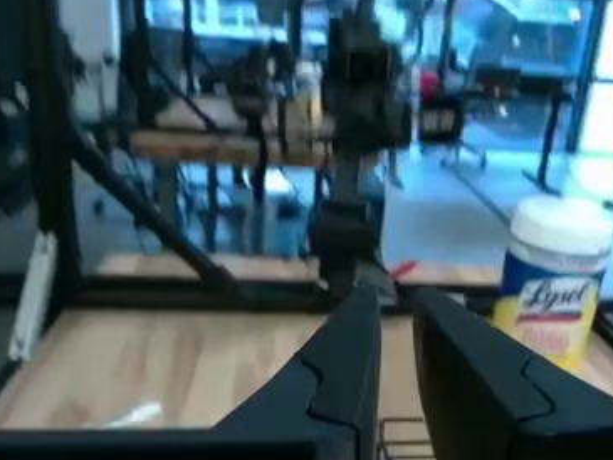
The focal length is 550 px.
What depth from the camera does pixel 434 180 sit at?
4.209 m

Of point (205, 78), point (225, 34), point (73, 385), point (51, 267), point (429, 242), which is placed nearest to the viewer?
point (73, 385)

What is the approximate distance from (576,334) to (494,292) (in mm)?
234

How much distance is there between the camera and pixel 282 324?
71.8 cm

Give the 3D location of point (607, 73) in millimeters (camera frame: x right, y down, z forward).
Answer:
(2590, -1353, 4466)

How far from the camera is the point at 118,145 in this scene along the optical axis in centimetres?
178.6

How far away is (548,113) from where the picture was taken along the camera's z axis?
441.4cm

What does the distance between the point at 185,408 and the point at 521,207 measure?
0.410 metres

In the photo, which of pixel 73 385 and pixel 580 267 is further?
pixel 73 385

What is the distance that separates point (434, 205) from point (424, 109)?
3.274 meters

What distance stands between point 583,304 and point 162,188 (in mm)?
1490

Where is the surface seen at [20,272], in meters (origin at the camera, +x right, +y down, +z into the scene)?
(-0.385, 0.058, 0.774)

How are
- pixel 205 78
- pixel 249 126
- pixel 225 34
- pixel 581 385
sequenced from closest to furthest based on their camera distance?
pixel 581 385 < pixel 249 126 < pixel 205 78 < pixel 225 34

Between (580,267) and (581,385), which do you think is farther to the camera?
(580,267)

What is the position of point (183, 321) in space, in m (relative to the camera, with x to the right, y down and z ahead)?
(-0.155, 0.117, 0.718)

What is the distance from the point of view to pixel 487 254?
300.6cm

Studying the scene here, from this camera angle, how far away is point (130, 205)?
693 mm

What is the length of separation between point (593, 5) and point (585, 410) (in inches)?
204.03

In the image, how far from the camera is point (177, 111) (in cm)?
192.3

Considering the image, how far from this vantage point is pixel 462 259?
2923 millimetres

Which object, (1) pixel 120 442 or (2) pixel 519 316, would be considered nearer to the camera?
(1) pixel 120 442

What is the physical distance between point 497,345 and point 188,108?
1.972 meters

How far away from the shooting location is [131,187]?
695 mm
